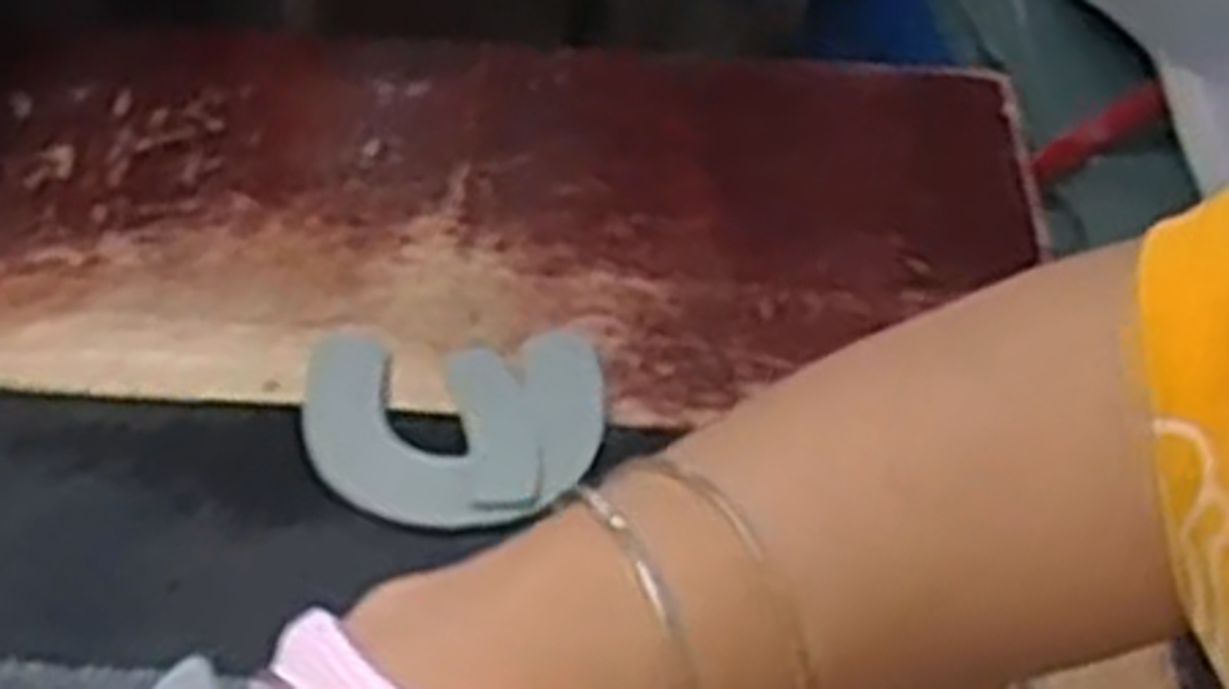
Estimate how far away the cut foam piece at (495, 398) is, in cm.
56.5
